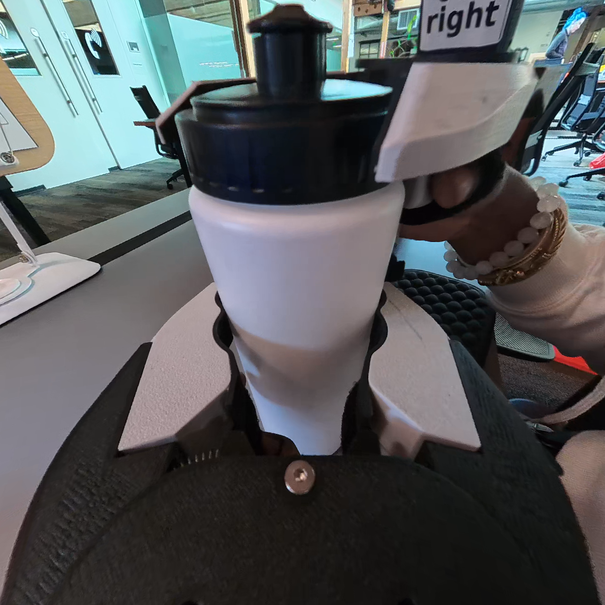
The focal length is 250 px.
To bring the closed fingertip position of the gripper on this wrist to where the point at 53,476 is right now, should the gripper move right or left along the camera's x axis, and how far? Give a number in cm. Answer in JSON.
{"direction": "left", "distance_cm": 5.2}

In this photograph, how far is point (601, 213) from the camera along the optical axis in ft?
6.836

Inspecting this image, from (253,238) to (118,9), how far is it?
6241 millimetres

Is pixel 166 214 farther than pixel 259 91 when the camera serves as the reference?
Yes

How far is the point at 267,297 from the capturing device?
78mm

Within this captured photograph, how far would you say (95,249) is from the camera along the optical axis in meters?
0.472

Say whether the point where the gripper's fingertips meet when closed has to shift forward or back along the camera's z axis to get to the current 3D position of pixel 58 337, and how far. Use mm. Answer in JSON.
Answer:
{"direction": "forward", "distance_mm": 152}

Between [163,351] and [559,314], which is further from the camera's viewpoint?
[559,314]

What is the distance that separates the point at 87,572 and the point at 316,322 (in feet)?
0.221

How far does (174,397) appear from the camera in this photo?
0.069 meters

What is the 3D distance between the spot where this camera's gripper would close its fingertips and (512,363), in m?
1.323

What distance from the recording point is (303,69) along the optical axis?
0.061 meters

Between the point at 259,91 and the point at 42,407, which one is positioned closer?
the point at 259,91

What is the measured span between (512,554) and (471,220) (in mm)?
161

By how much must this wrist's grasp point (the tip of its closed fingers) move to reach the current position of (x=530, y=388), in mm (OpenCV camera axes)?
(886, 343, 841)

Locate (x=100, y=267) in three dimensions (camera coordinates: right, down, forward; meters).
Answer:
(-0.326, -0.057, 0.409)

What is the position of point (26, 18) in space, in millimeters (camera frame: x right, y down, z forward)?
(-3236, -3332, 2980)

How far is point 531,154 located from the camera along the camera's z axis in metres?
1.700

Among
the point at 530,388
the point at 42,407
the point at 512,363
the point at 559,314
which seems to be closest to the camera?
the point at 559,314

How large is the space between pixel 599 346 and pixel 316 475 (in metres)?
0.250

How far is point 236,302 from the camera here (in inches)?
3.38

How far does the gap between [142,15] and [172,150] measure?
3.297m

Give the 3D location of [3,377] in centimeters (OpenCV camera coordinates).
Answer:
(-30.0, 7.5, 25.5)

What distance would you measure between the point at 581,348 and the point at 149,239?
612 millimetres

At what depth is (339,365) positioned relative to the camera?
10.1cm

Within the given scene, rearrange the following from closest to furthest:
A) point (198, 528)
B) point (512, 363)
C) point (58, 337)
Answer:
point (198, 528) → point (58, 337) → point (512, 363)

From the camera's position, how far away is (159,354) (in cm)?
8.3
